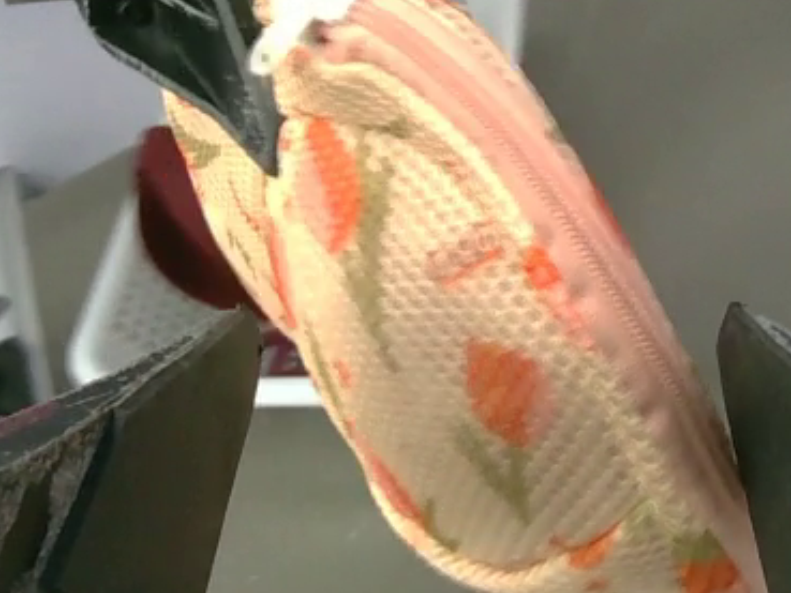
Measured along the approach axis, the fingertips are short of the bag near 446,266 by 9 millimeters.
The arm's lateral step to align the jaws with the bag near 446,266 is 7 millimeters to the left.
